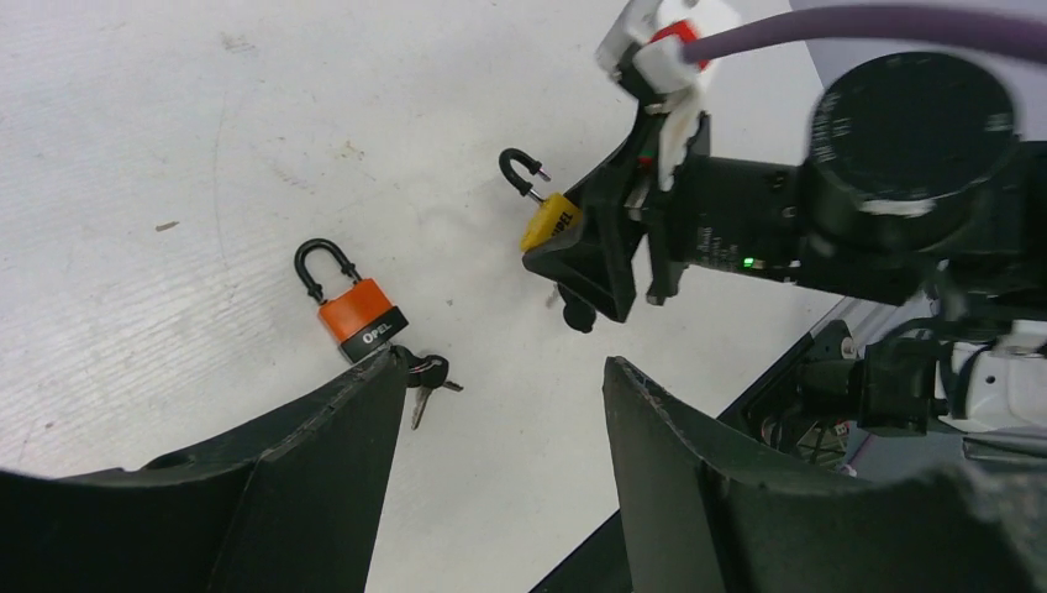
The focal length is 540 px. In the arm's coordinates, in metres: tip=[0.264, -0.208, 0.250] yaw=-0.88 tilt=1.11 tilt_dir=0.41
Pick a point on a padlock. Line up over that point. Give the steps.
Padlock: pixel (361, 318)
Going straight down, the gripper lands at: (341, 375)
Gap right in the image: about 0.006 m
Gap up in the image: about 0.038 m
Image right, in the arm's axes = (cos(yaw), sin(yaw)) = (cos(-0.88), sin(-0.88)) = (0.637, -0.771)
Image up, in the arm's axes = (-sin(yaw), cos(yaw)) = (0.771, 0.637)
Move = gap right * image right + gap up * image up = 0.006 * (0.637, -0.771) + 0.038 * (0.771, 0.637) = (0.033, 0.020) m
Goal = tip + move = (0.264, -0.208) + (0.033, 0.020) = (0.297, -0.188) m
Length of the move = sqrt(0.033^2 + 0.020^2) = 0.039 m
Lined up already (within 0.02 m)? 0.039 >= 0.02, so no
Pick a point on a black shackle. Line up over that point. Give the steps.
Black shackle: pixel (317, 243)
Going straight down, the gripper lands at: (341, 375)
Gap right in the image: about -0.022 m
Gap up in the image: about 0.087 m
Image right, in the arm's axes = (cos(yaw), sin(yaw)) = (cos(-0.88), sin(-0.88)) = (0.637, -0.771)
Image up, in the arm's axes = (-sin(yaw), cos(yaw)) = (0.771, 0.637)
Move = gap right * image right + gap up * image up = -0.022 * (0.637, -0.771) + 0.087 * (0.771, 0.637) = (0.053, 0.072) m
Goal = tip + move = (0.264, -0.208) + (0.053, 0.072) = (0.317, -0.136) m
Length of the move = sqrt(0.053^2 + 0.072^2) = 0.089 m
Lined up already (within 0.02 m)? 0.089 >= 0.02, so no
